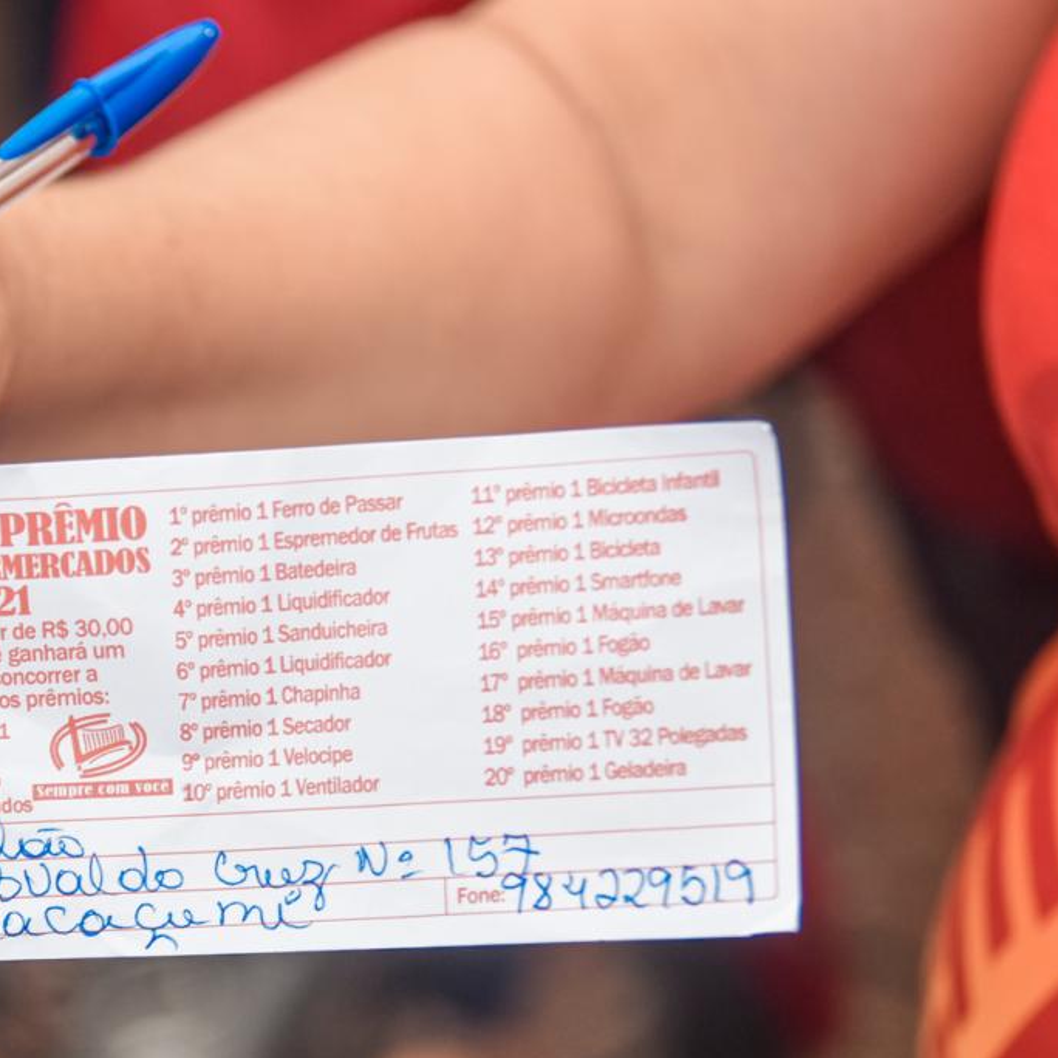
Input: Can you estimate how far the pen cap at (118,93) is from the surface at (871,246)? (in cm) A rough figure will do. Say it as you would aloud.
Output: Sixteen centimetres.
Input: Give the depth of the pen cap at (118,93) relative to the camera. (in cm) A rough figure will do. Say it as you would aloud.
Output: Forty-eight centimetres.
Input: what is distance of the surface at (879,152) to the camera
(in cm) A rough figure will do. Say it as you would aloud.
Output: Fifty-five centimetres.
Input: Does the camera see the surface at (871,246) from a shorter distance than the surface at (545,551)?
Output: No.
